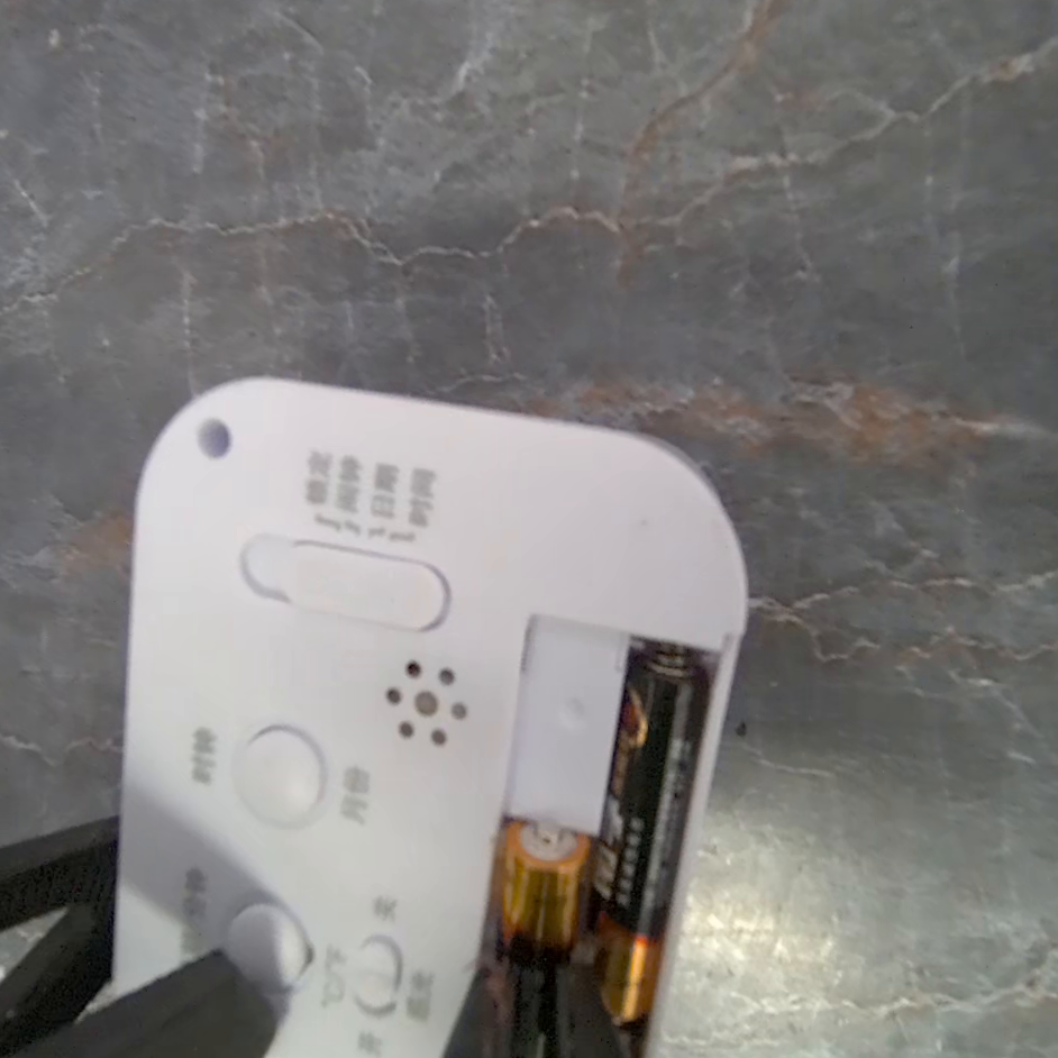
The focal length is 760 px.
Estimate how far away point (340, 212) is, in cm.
13.1
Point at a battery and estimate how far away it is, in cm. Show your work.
Position in the image: (539, 855)
Edges: (534, 959), (549, 825)
Apparent span = sqrt((549 - 534)**2 + (959 - 825)**2) = 135 px
Physical span ~ 1.5 cm
Distance = focal length * physical span / apparent span = 760 * 1.5 / 135 = 8.4 cm
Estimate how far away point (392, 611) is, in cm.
8.9
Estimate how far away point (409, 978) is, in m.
0.095
